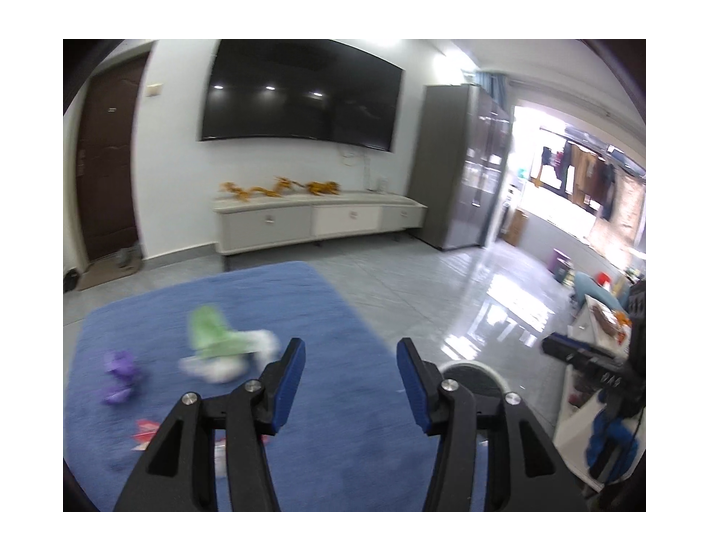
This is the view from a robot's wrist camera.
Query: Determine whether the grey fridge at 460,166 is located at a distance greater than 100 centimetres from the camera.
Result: yes
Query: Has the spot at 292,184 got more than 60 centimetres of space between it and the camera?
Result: yes
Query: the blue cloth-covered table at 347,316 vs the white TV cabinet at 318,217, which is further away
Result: the white TV cabinet
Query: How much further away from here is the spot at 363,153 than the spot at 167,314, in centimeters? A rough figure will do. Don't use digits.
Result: one hundred thirty-eight centimetres
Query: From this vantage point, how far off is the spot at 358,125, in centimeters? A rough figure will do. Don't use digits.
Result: one hundred forty-four centimetres
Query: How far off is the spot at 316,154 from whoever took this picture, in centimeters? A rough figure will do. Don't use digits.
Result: one hundred forty-seven centimetres
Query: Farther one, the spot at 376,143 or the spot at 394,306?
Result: the spot at 376,143
